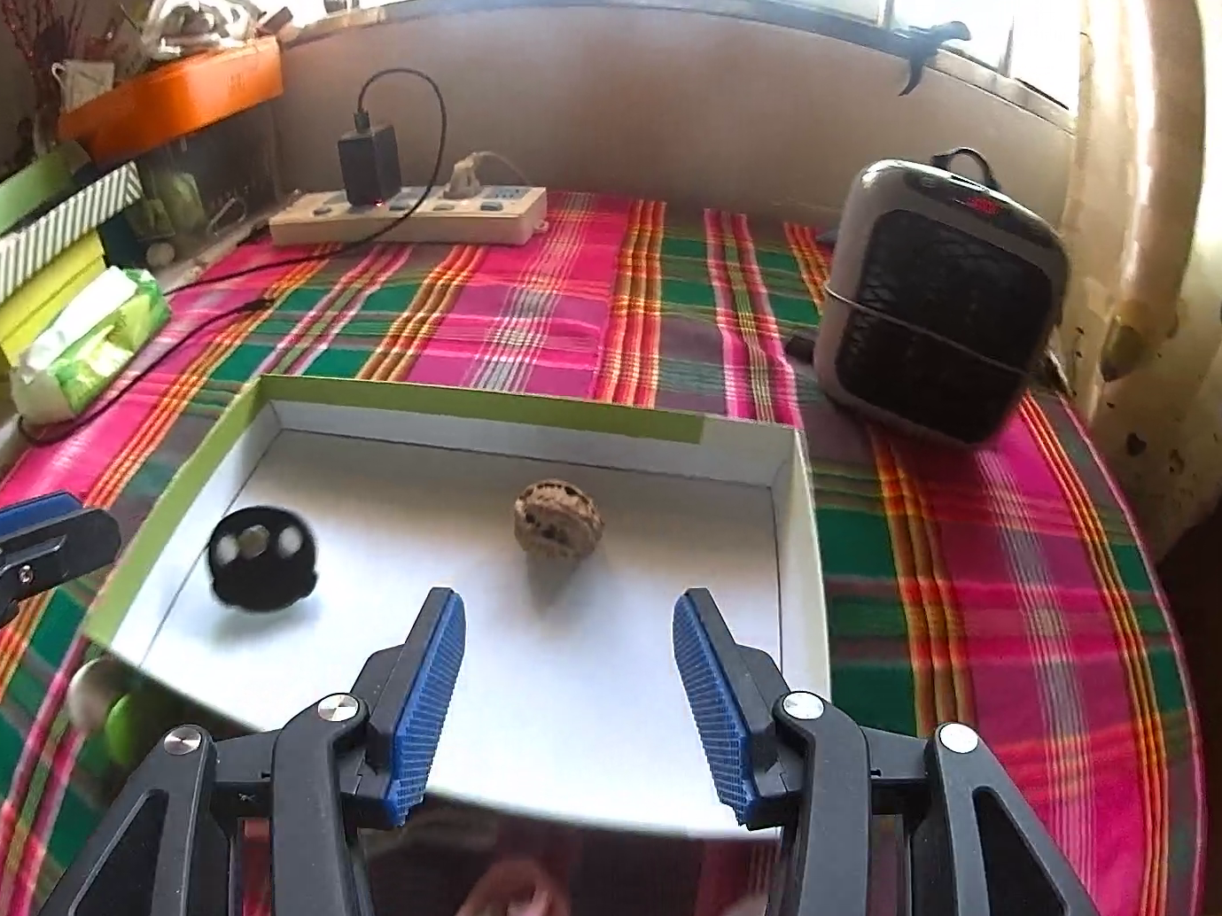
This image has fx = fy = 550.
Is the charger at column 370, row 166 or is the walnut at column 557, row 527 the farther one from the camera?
The charger.
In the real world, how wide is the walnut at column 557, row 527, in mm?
31 mm.
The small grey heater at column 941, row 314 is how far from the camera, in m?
0.193 m.
